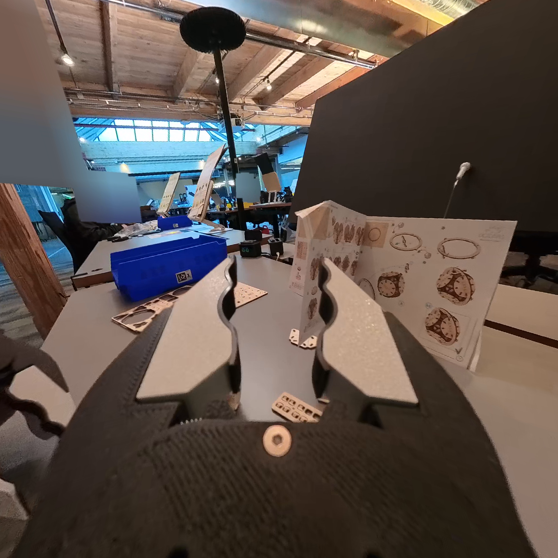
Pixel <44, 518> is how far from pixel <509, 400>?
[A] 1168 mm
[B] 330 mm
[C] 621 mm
B

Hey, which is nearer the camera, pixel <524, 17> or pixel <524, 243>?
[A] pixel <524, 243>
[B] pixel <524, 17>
B

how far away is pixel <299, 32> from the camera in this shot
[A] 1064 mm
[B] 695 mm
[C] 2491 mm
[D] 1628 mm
C

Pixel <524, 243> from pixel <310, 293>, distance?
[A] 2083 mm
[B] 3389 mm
A

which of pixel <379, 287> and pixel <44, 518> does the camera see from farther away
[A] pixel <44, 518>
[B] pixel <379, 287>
B

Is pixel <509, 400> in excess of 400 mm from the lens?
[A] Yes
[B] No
B

